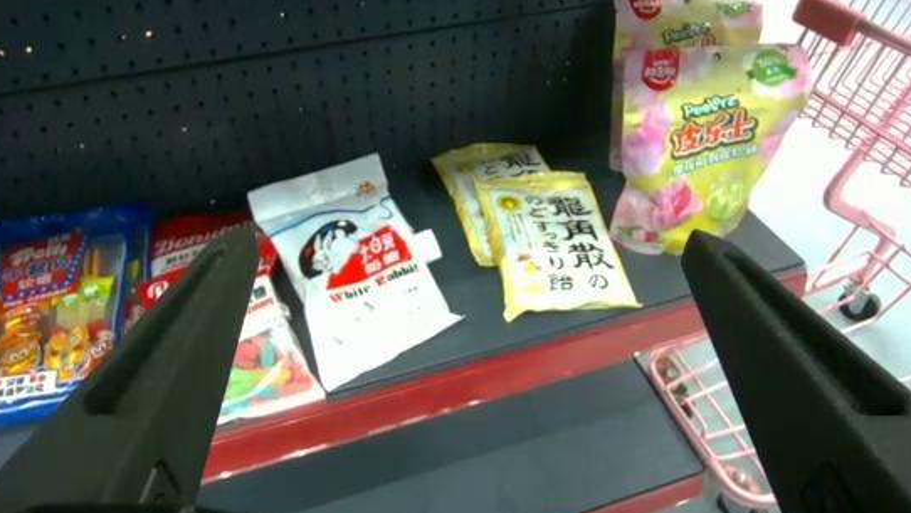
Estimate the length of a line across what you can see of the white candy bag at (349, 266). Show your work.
True size ≈ 14.5 cm
Endpoints: (296, 289), (431, 233)
Apparent size = √((431 - 296)² + (289 - 233)²) = 146 px
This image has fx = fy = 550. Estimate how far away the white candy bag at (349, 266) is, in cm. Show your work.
Distance = focal length × true size / apparent size = 550 × 14.5 / 146 = 54.6 cm
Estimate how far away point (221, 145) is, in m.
0.586
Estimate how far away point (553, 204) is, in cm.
59.8
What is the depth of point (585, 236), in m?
0.565
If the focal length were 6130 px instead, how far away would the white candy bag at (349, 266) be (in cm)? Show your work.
Distance = focal length × true size / apparent size = 6130 × 14.5 / 146 = 608.8 cm
